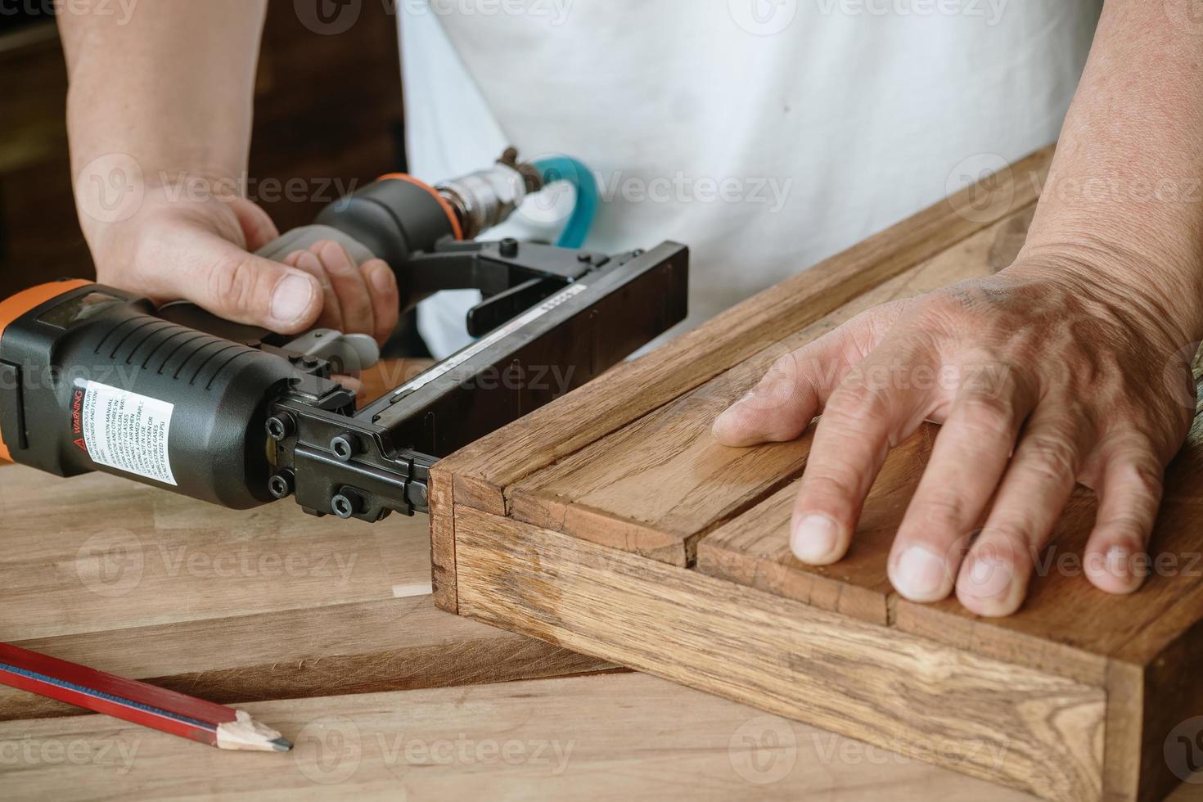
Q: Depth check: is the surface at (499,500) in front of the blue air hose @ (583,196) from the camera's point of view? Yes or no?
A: Yes.
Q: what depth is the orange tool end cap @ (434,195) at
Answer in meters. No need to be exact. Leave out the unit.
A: 0.85
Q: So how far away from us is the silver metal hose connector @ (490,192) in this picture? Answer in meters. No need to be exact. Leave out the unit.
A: 0.88
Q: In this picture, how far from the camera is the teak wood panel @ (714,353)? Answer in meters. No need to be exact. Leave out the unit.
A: 0.73
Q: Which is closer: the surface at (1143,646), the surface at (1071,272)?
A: surface at (1143,646)
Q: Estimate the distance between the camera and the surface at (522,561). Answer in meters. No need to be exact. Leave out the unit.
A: 0.65
